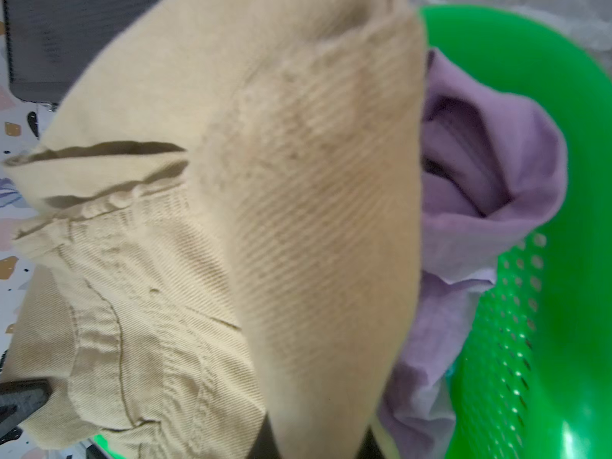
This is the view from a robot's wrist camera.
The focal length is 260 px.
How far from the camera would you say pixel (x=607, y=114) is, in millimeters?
63 millimeters

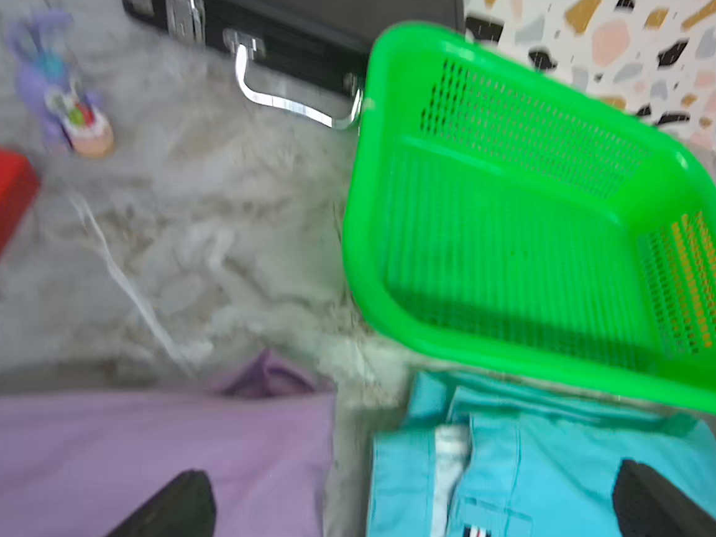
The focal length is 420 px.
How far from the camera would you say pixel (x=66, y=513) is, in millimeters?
208 millimeters

